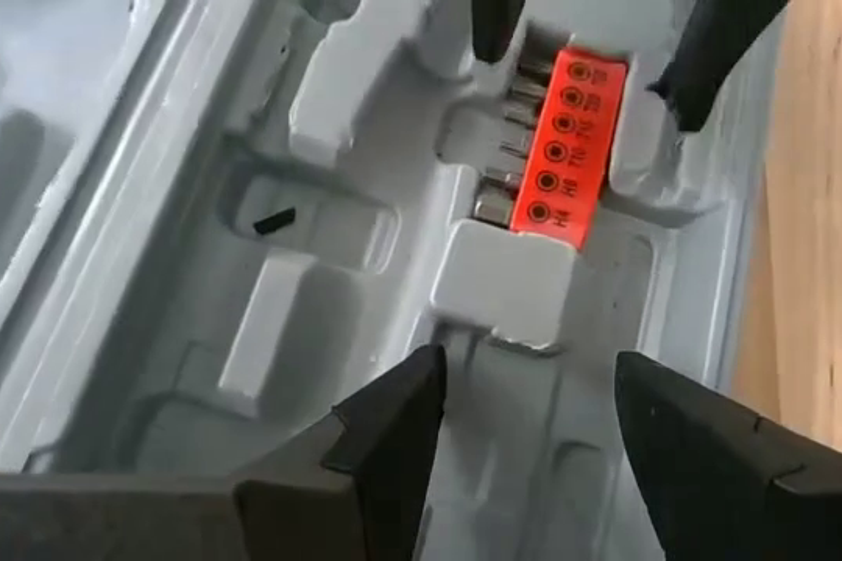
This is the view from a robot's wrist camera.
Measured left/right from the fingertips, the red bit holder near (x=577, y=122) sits 0.01m to the right.
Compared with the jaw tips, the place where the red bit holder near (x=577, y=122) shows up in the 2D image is higher.
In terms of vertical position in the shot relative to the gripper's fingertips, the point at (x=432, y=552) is further down.
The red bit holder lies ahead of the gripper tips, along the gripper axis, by 0.02m.
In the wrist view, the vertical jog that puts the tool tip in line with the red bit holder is 0.05m up.
